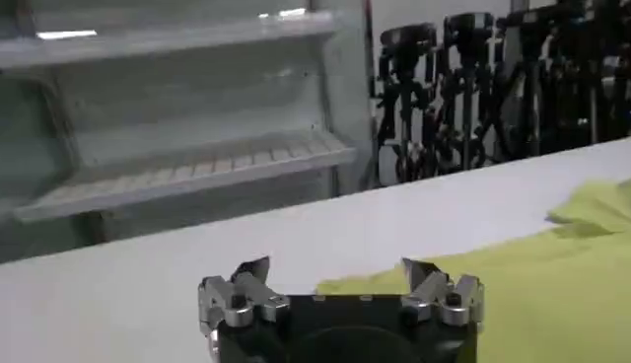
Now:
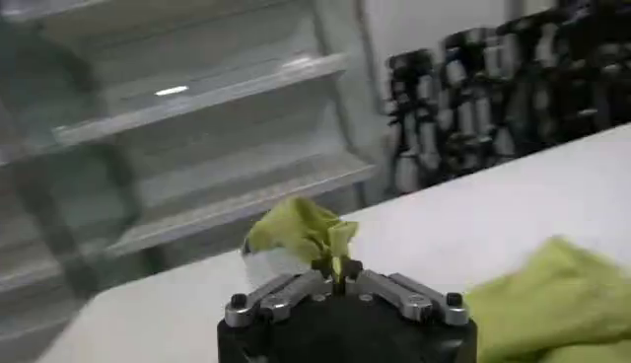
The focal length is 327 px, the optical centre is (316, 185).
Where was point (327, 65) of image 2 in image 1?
[316, 23]
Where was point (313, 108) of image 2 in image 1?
[293, 75]
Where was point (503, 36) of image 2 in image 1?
[506, 28]
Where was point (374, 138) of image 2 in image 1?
[360, 118]
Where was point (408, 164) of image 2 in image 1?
[392, 152]
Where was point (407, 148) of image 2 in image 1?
[393, 135]
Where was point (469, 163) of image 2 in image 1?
[456, 160]
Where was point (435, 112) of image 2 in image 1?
[428, 99]
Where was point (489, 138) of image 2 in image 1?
[477, 136]
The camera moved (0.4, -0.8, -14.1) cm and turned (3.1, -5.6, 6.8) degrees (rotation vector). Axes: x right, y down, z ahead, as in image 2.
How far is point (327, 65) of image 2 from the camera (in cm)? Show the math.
In image 1: (316, 23)
Lens distortion: small
Without the rotation = (316, 23) rotated by (-3.1, 5.6, -6.8) degrees = (330, 43)
Shift in y = 43 - 65 = -22 px
Pixels from centre = 43 - 185 = -142 px
Depth = (focal length * move down - pixels from centre * move ahead) / shift = (327 * (-0.8) - (-142) * (-14.1)) / (-22) = (-261.6 - 2002.2) / (-22) = -2263.8 / (-22) = 102.9 cm
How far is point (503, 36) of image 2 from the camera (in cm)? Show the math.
In image 1: (506, 28)
Lens distortion: small
Without the rotation = (506, 28) rotated by (-3.1, 5.6, -6.8) degrees = (525, 17)
Shift in x = 525 - 503 = 22 px
Pixels from centre = 525 - 316 = 209 px
Depth = (focal length * move right - pixels from centre * move ahead) / shift = (327 * 0.4 - 209 * (-14.1)) / 22 = (130.8 - (-2946.9)) / 22 = 3077.7 / 22 = 139.9 cm
